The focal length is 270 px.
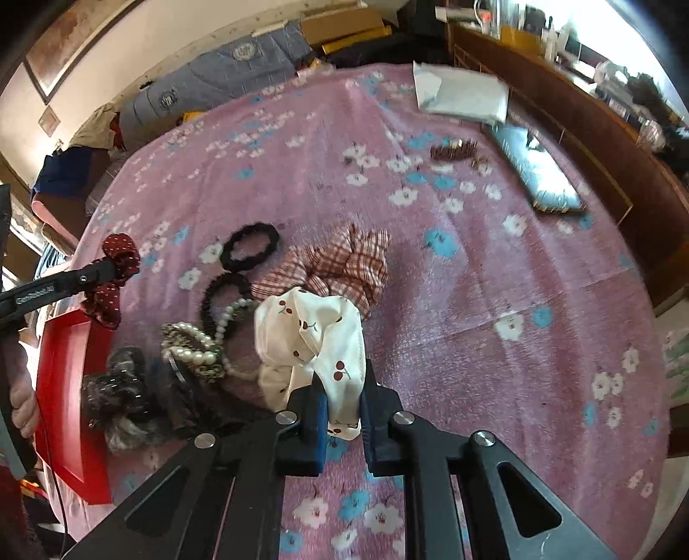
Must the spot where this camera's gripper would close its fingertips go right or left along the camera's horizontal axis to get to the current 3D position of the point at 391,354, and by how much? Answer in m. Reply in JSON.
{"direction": "right", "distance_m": 0.033}

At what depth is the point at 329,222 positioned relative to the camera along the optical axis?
0.743 ft

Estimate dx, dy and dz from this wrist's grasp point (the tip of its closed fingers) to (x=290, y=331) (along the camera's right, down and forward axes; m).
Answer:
(-0.026, -0.019, 0.001)

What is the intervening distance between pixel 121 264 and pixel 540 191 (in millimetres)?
409

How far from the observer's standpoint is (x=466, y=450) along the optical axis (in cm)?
6.4

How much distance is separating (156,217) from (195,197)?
0.242 feet

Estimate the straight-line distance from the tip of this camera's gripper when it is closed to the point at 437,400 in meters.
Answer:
0.072

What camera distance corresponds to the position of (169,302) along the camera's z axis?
0.740 feet

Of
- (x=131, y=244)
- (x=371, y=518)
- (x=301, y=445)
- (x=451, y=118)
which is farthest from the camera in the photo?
(x=451, y=118)

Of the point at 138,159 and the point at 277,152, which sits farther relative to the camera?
the point at 138,159

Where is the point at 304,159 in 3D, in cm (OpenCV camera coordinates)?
(-4.2, -16.0, 27.6)

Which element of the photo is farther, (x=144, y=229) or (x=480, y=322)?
(x=144, y=229)

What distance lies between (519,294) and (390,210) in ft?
0.425

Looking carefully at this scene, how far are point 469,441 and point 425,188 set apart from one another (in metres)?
0.220

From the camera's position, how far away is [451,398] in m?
0.151

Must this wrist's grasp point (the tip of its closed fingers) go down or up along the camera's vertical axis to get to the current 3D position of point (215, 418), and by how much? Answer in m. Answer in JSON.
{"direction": "down", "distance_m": 0.043}

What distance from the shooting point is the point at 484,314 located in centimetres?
16.9

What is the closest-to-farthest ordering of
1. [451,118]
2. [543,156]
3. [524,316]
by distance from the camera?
[524,316] < [543,156] < [451,118]

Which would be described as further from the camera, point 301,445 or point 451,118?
point 451,118

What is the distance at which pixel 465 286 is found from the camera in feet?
0.592

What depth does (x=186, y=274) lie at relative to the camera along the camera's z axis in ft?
0.772

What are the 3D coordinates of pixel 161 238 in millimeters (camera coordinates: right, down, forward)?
(-226, -74, 273)

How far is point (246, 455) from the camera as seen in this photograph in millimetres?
61

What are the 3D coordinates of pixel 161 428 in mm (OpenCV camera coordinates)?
(-148, 109, 162)

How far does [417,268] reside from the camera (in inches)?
7.58

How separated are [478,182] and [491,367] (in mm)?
179

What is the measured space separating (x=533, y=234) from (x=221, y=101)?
1608 millimetres
